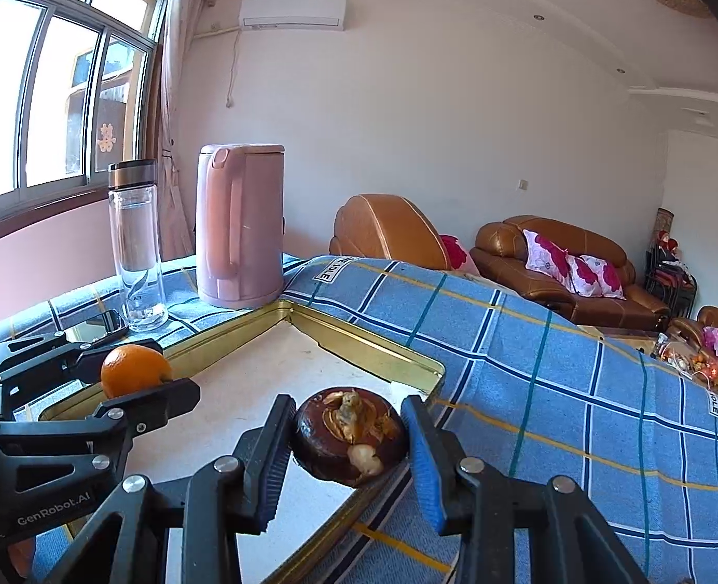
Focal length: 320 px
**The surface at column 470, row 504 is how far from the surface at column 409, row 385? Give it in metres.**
0.229 metres

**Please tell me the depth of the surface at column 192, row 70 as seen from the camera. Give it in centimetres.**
183.0 centimetres

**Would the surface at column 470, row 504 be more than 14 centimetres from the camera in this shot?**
no

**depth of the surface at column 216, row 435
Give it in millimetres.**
211 millimetres

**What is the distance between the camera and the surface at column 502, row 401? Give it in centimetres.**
28.4 centimetres

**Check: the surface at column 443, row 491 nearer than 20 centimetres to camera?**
yes

